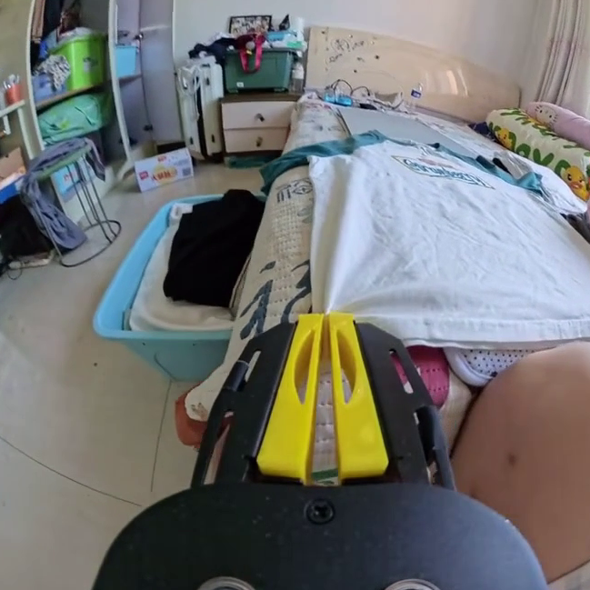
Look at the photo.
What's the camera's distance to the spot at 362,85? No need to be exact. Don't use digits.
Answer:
One thousand five hundred forty millimetres.
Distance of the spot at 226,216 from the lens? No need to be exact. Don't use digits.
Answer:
Six hundred thirty-six millimetres.
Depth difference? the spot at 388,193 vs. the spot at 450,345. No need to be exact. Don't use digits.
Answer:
One hundred sixty millimetres.
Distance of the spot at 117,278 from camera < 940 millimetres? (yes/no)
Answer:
Yes.
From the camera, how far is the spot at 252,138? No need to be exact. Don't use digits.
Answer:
One thousand five hundred forty-three millimetres.
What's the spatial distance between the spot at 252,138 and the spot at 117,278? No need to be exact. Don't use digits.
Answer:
One thousand four hundred thirty-two millimetres.
